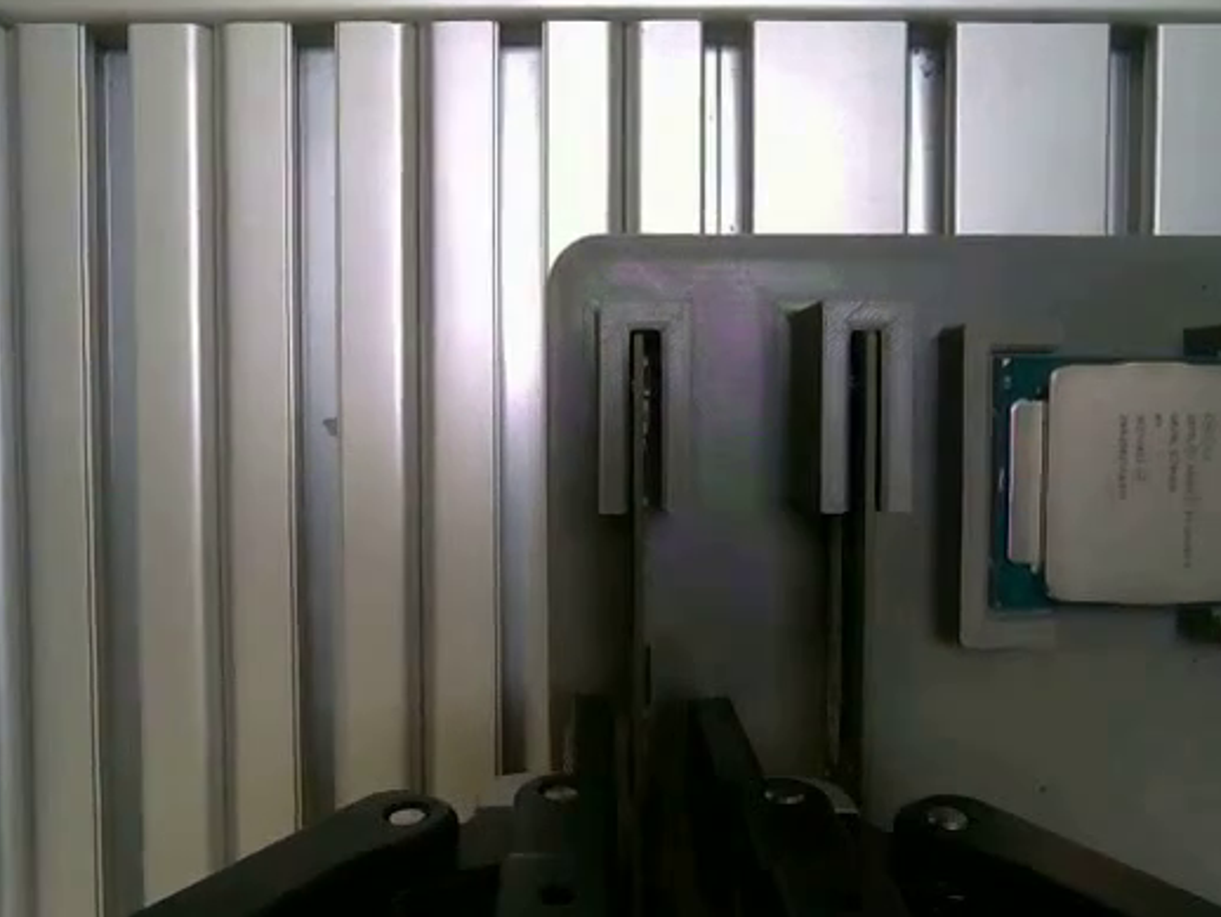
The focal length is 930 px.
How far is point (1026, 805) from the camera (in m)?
0.175
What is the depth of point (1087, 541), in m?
0.160
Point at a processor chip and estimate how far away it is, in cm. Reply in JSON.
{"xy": [1153, 441], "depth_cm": 16.0}
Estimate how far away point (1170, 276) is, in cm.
17.3
